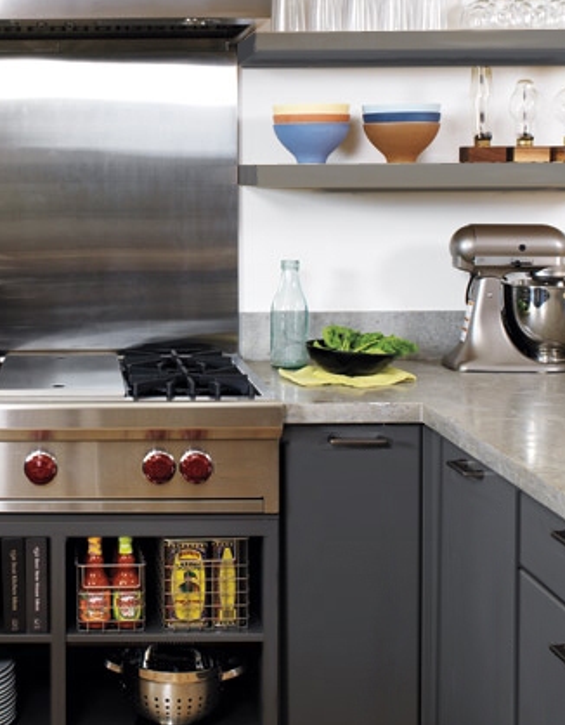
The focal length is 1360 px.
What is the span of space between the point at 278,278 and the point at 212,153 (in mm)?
358

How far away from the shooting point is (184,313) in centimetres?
348

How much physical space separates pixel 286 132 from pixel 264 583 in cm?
109

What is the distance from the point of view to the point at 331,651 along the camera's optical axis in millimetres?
2860

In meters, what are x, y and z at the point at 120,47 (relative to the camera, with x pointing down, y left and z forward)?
(-0.79, 0.41, 3.39)

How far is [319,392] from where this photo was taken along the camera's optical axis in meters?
2.91

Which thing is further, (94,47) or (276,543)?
(94,47)

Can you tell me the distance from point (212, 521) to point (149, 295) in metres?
0.85

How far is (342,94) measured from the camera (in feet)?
11.2

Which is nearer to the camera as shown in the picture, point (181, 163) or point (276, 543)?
point (276, 543)

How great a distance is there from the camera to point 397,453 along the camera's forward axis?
2.81 metres

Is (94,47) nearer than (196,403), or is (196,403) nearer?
(196,403)

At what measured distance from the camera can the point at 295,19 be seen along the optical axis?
10.6 feet

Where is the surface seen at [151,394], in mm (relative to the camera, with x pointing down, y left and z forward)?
(66, 270, 2833)

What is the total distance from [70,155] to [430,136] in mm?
901

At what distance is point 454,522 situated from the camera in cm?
262

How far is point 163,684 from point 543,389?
102cm

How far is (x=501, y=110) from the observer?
3453 millimetres

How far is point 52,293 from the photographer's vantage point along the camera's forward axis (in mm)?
3445

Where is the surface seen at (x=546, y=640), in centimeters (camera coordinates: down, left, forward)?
(42, -40, 207)

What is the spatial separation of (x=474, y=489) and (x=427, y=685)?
23.2 inches
